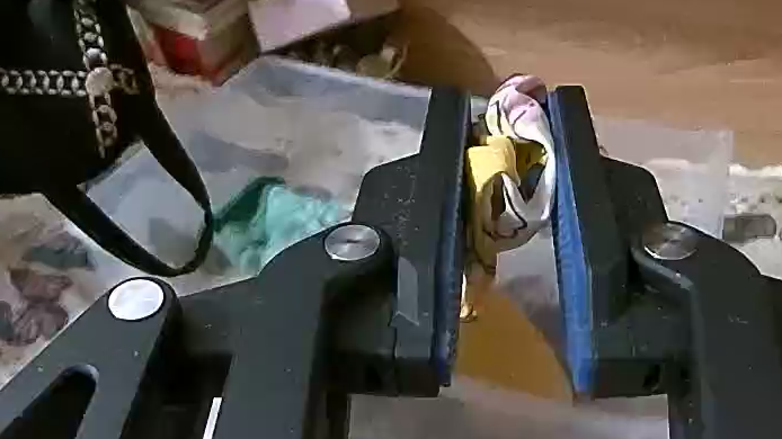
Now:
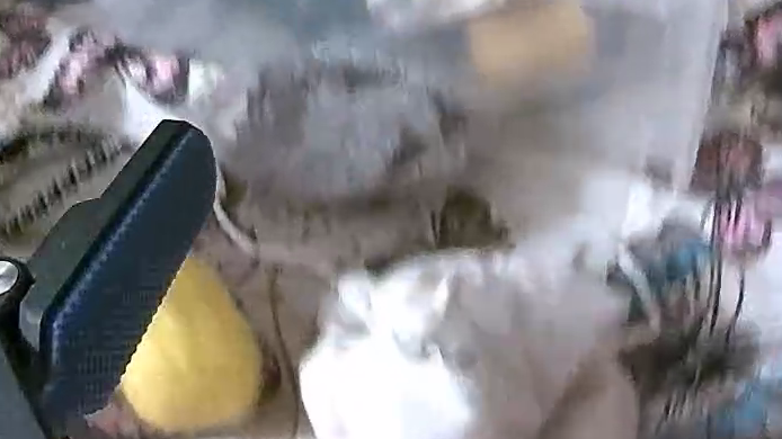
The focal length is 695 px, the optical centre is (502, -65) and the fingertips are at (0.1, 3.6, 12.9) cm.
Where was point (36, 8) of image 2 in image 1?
[49, 268]
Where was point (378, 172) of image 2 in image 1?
out of view
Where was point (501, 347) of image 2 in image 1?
out of view
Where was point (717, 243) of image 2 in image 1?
out of view
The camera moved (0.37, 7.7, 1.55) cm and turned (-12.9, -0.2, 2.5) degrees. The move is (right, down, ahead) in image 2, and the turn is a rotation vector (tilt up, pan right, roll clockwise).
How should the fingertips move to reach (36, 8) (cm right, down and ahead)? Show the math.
Match in image 1: (49, 268)
Lens distortion: too large to triangulate
Estimated depth ≈ 25.6 cm
Right of the camera ≈ -20.6 cm
Down from the camera ≈ 3.2 cm
From the fingertips = (right, down, depth) − fingertips = (-20.6, 3.2, 25.6) − (0.1, 3.6, 12.9) = (-20.7, -0.4, 12.7) cm
Between the fingers? no
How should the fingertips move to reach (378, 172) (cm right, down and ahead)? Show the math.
Match in image 1: out of view, so can't triangulate
Estimated depth ≈ 17.2 cm
Right of the camera ≈ -3.3 cm
Down from the camera ≈ 6.2 cm
From the fingertips = (right, down, depth) − fingertips = (-3.3, 6.2, 17.2) − (0.1, 3.6, 12.9) = (-3.4, 2.6, 4.3) cm
Between the fingers? no
